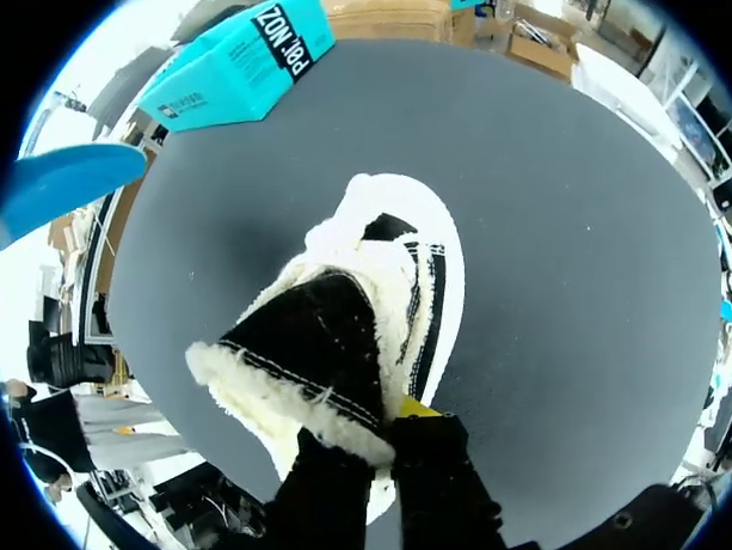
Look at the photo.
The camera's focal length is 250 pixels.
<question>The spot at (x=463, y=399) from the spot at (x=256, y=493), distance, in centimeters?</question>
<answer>Approx. 26.8 centimetres</answer>
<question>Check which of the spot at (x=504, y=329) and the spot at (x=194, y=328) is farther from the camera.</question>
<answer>The spot at (x=194, y=328)</answer>
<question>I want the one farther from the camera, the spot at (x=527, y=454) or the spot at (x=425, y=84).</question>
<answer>The spot at (x=425, y=84)</answer>
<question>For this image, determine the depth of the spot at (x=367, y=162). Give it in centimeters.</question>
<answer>Approx. 23.3 centimetres</answer>
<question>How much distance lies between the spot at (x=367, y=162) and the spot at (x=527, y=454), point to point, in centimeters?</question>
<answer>Approx. 31.9 centimetres</answer>
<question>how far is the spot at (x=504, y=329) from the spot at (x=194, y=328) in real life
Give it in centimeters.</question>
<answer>Approx. 33.1 centimetres</answer>
